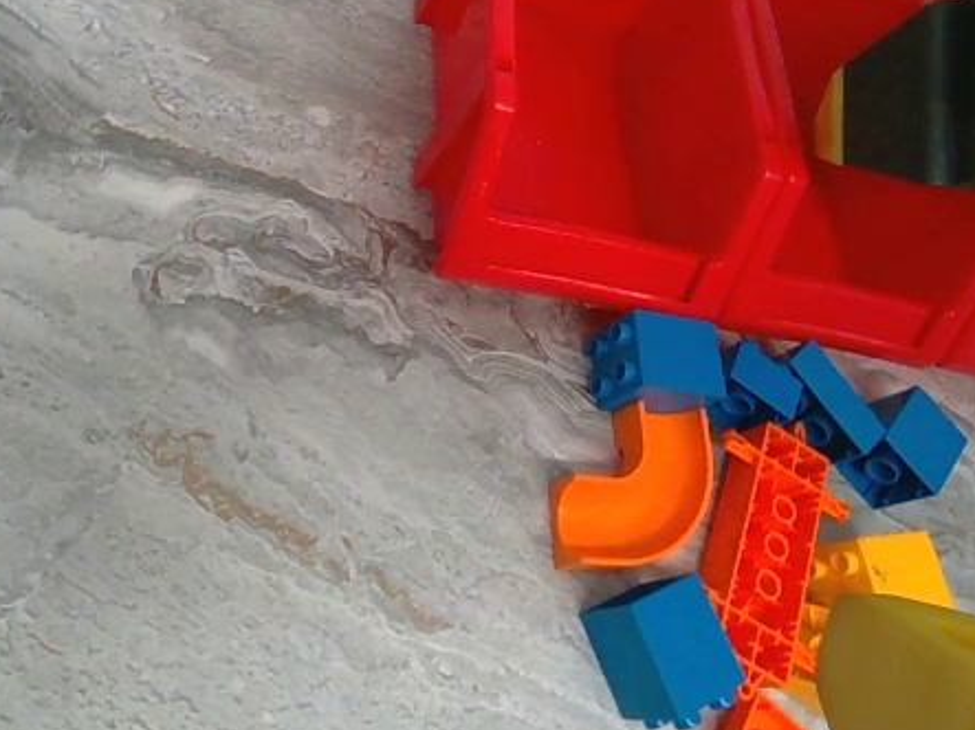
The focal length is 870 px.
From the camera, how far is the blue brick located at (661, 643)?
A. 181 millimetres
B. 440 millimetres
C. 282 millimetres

C

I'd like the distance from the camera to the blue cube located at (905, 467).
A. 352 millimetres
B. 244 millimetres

A

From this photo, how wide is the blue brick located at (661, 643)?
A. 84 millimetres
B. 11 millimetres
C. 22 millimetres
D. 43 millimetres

D

